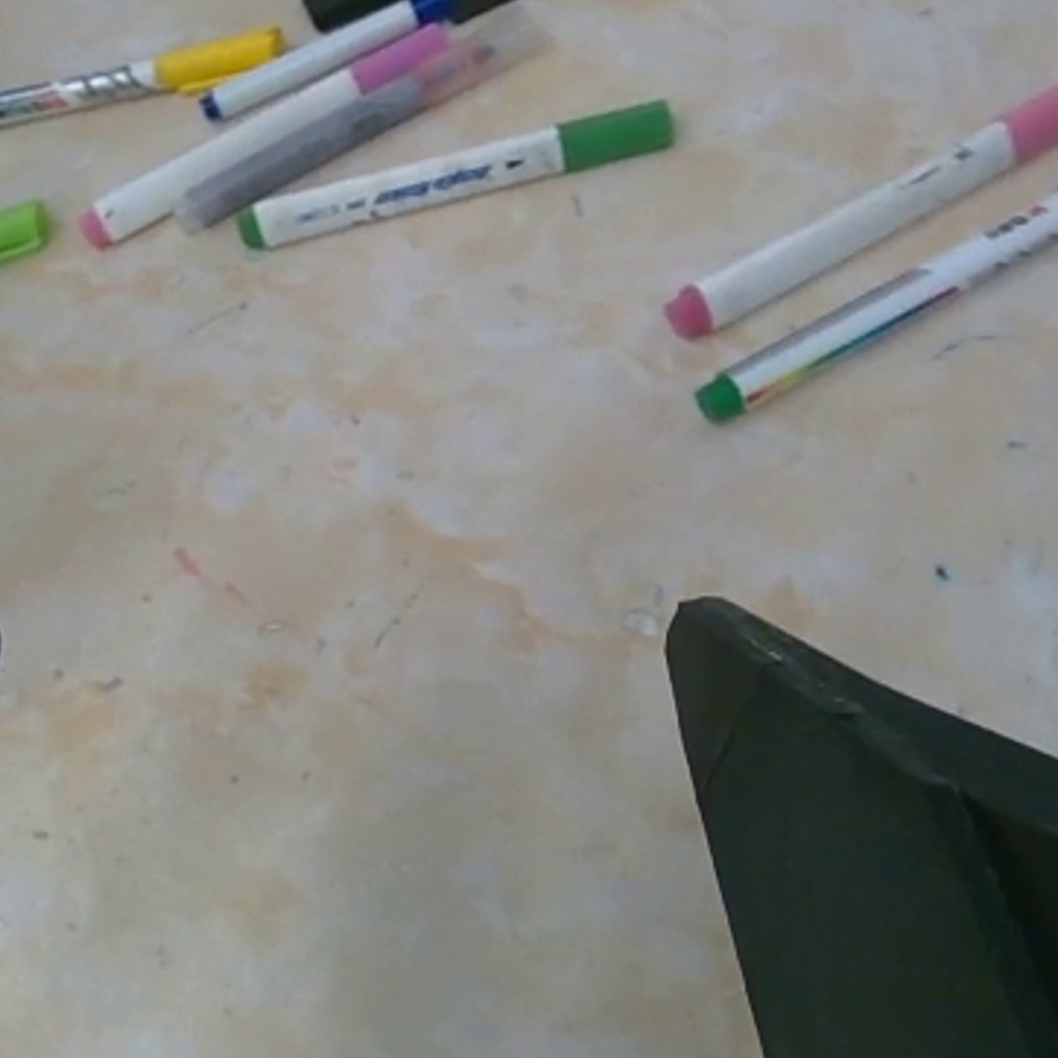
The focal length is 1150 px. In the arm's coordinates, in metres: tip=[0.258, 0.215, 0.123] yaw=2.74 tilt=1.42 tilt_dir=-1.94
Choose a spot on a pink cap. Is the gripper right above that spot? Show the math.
Pink cap: at (1056, 109)
Spot straight below the gripper: (464, 831)
Gap right in the picture ≈ 0.158 m
Gap up in the picture ≈ 0.160 m
Picture right, in the arm's axes = (cos(yaw), sin(yaw)) = (cos(2.74), sin(2.74)) = (-0.920, 0.391)
Picture up, in the arm's axes = (-sin(yaw), cos(yaw)) = (-0.391, -0.920)
Move = gap right × picture right + gap up × picture up = 0.158 × (-0.920, 0.391) + 0.160 × (-0.391, -0.920) = (-0.208, -0.085) m
Target = tip + move = (0.258, 0.215) + (-0.208, -0.085) = (0.050, 0.130) m
Distance to move = √((-0.208)² + (-0.085)²) = 0.225 m
Lined up (within 0.02 m)? 0.225 ≥ 0.02, so no
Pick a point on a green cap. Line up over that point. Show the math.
Green cap: at (618, 138)
Spot straight below the gripper: (464, 831)
Gap right in the picture ≈ 0.053 m
Gap up in the picture ≈ 0.177 m
Picture right, in the arm's axes = (cos(yaw), sin(yaw)) = (cos(2.74), sin(2.74)) = (-0.920, 0.391)
Picture up, in the arm's axes = (-sin(yaw), cos(yaw)) = (-0.391, -0.920)
Move = gap right × picture right + gap up × picture up = 0.053 × (-0.920, 0.391) + 0.177 × (-0.391, -0.920) = (-0.118, -0.142) m
Target = tip + move = (0.258, 0.215) + (-0.118, -0.142) = (0.140, 0.073) m
Distance to move = √((-0.118)² + (-0.142)²) = 0.185 m
Lined up before the move (within 0.02 m)? 0.185 ≥ 0.02, so no
